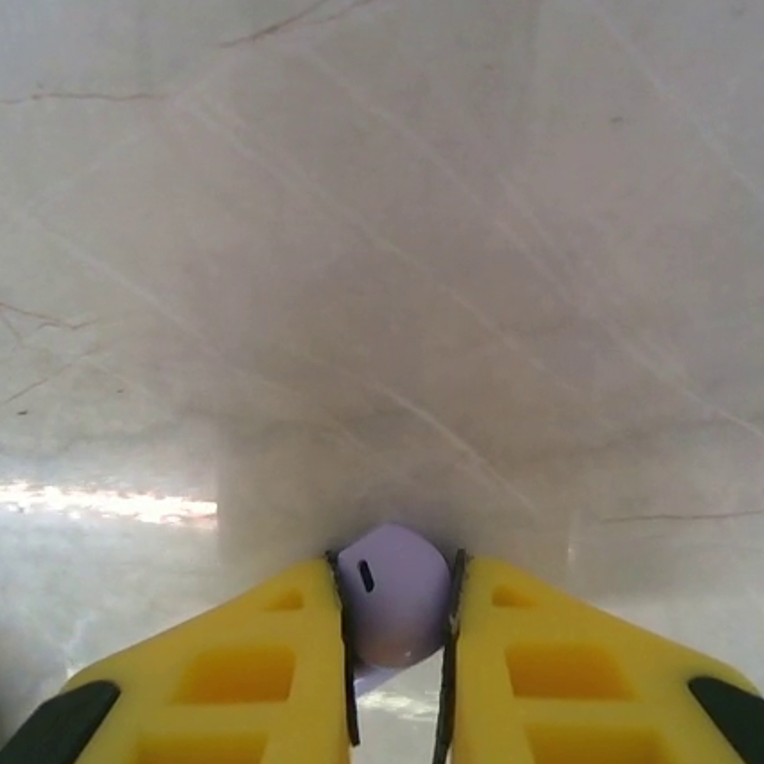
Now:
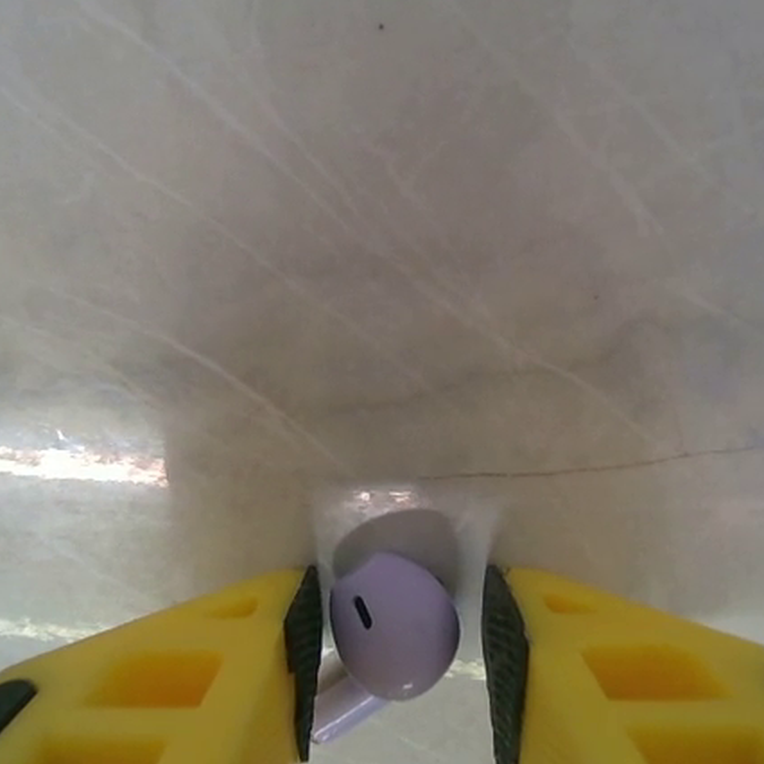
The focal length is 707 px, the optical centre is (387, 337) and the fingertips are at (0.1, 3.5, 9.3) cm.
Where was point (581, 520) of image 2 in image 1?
[747, 559]
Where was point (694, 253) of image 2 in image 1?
out of view
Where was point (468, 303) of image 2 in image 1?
[665, 361]
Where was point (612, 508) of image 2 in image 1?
out of view
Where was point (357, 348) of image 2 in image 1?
[560, 401]
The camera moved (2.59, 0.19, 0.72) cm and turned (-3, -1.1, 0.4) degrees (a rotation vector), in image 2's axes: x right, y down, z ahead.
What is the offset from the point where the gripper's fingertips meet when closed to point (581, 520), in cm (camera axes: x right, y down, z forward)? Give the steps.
In image 1: (747, 559)
Lens distortion: small
Corrected for the turn = (747, 559) rotated by (3, 1.1, -0.4) degrees = (760, 518)
Disparity in x = 760 - 581 = 179 px
Pixels from centre = 760 - 387 = 373 px
Depth = (focal length * move right - pixels from centre * move ahead) / disparity = (707 * 2.59 - 373 * 0.72) / 179 = (1831.13 - 268.56) / 179 = 1562.57 / 179 = 8.7 cm
Right of the camera = (x - centre x) * depth / focal length = (581 - 387) * 8.7 / 707 = 2.4 cm
Down from the camera = (y - centre y) * depth / focal length = (520 - 337) * 8.7 / 707 = 2.3 cm
From the fingertips = (right, down, depth) - fingertips = (2.4, 2.3, 8.7) - (0.1, 3.5, 9.3) = (2.3, -1.2, -0.6) cm
Between the fingers? maybe
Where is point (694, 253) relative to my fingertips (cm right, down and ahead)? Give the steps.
In image 1: out of view, so can't triangulate
Depth: about 7.3 cm
Right of the camera = (x - centre x) * depth / focal length = (694 - 387) * 7.3 / 707 = 3.2 cm
Down from the camera = (y - centre y) * depth / focal length = (253 - 337) * 7.3 / 707 = -0.9 cm
From the fingertips = (right, down, depth) - fingertips = (3.2, -0.9, 7.3) - (0.1, 3.5, 9.3) = (3.1, -4.4, -2.0) cm
Between the fingers? no
